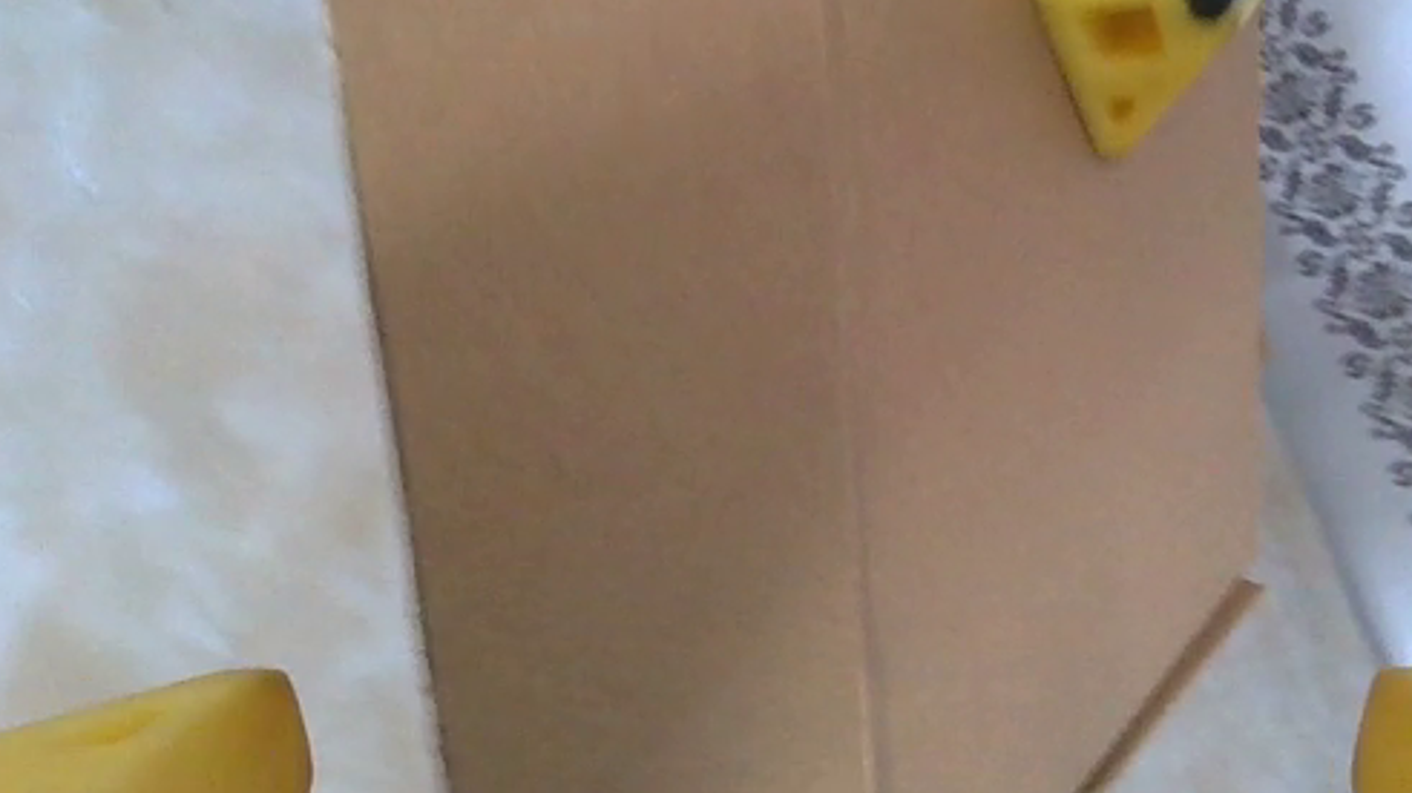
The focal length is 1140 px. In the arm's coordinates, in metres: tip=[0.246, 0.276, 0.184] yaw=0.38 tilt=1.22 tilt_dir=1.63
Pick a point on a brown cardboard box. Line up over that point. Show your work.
Brown cardboard box: at (823, 397)
Where the gripper would land: (702, 777)
Error right in the picture ≈ 0.001 m
Error up in the picture ≈ 0.035 m
Picture right, in the arm's axes = (cos(yaw), sin(yaw)) = (cos(0.38), sin(0.38)) = (0.929, 0.371)
Picture up, in the arm's axes = (-sin(yaw), cos(yaw)) = (-0.371, 0.929)
Move = error right × picture right + error up × picture up = 0.001 × (0.929, 0.371) + 0.035 × (-0.371, 0.929) = (-0.012, 0.033) m
New position = tip + move = (0.246, 0.276) + (-0.012, 0.033) = (0.234, 0.309) m
Distance to move = √((-0.012)² + 0.033²) = 0.035 m
Lined up before the move (within 0.02 m)? 0.035 ≥ 0.02, so no
